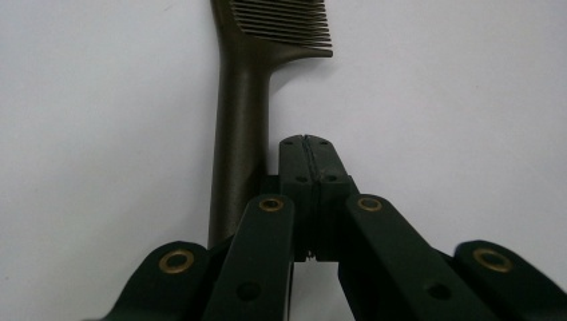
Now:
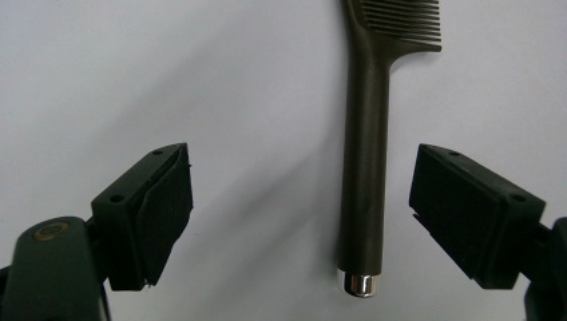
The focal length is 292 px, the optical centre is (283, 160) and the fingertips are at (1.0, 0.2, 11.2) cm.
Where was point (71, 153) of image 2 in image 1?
out of view
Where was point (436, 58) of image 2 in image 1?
[330, 69]
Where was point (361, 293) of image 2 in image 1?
out of view
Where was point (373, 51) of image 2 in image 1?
[248, 56]
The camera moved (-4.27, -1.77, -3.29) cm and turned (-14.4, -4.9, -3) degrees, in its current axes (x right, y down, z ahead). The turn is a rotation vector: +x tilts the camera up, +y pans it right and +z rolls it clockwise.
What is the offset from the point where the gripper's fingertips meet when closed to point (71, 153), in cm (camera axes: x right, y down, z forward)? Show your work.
Match in image 1: out of view, so can't triangulate
Depth by eye ≈ 13.4 cm
Right of the camera ≈ -9.9 cm
Down from the camera ≈ -0.4 cm
From the fingertips = (right, down, depth) - fingertips = (-9.9, -0.4, 13.4) - (1.0, 0.2, 11.2) = (-10.9, -0.6, 2.2) cm
Between the fingers? no
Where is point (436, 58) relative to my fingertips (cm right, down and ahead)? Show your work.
Match in image 1: (330, 69)
Lens distortion: small
Corrected for the turn = (330, 69) rotated by (14.4, 4.9, 3) degrees = (371, -19)
Disparity in y = -19 - 58 = -77 px
Pixels from centre = -19 - 160 = -179 px
Depth = (focal length * move down - pixels from centre * move ahead) / disparity = (292 * (-1.77) - (-179) * (-3.29)) / (-77) = (-516.84 - 588.91) / (-77) = -1105.75 / (-77) = 14.4 cm
Right of the camera = (x - centre x) * depth / focal length = (436 - 283) * 14.4 / 292 = 7.5 cm
Down from the camera = (y - centre y) * depth / focal length = (58 - 160) * 14.4 / 292 = -5.0 cm
From the fingertips = (right, down, depth) - fingertips = (7.5, -5.0, 14.4) - (1.0, 0.2, 11.2) = (6.5, -5.2, 3.2) cm
Between the fingers? no
